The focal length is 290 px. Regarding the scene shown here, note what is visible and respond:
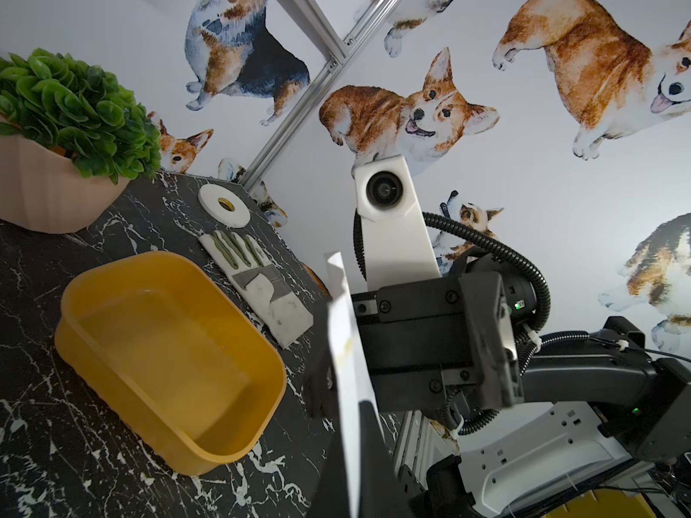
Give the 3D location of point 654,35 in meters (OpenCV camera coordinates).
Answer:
(0.579, -0.391, 0.505)

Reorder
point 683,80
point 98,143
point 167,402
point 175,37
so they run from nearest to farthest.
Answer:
point 98,143, point 167,402, point 175,37, point 683,80

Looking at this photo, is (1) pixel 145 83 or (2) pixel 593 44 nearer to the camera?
(1) pixel 145 83

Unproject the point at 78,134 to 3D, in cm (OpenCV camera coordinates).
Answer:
(-25.2, -11.1, 28.5)

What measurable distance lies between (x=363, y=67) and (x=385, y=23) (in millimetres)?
101

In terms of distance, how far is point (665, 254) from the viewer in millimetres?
525

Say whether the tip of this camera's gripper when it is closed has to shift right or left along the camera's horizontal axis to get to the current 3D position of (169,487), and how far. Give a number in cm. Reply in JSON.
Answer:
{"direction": "left", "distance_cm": 17.5}

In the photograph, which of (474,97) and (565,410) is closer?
(565,410)

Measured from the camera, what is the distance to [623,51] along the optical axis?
0.524 meters

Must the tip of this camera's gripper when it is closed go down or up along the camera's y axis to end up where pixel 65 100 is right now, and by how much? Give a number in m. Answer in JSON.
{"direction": "up", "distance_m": 0.187}

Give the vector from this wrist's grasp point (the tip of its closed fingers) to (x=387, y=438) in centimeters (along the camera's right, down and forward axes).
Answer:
(8.0, 28.3, 47.9)

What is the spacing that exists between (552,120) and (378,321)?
65.8 cm

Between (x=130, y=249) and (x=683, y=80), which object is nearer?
(x=130, y=249)

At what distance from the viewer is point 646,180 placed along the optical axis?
20.73 inches

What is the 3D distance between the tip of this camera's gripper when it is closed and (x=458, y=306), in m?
0.080

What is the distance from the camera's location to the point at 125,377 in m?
0.272

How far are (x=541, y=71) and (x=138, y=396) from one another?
32.40 inches

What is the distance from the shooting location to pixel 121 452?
0.947 ft

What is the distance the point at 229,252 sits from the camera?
573 mm

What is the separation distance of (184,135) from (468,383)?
67.4cm

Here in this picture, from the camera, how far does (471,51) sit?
0.620m

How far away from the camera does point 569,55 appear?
1.823 ft

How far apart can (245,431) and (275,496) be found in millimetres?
87

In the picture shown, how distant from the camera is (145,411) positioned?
275 millimetres

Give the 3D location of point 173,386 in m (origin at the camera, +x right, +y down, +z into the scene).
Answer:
(-0.197, 0.138, 0.347)

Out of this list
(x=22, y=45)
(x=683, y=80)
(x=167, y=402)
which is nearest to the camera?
(x=167, y=402)

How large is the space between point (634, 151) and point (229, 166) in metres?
0.898
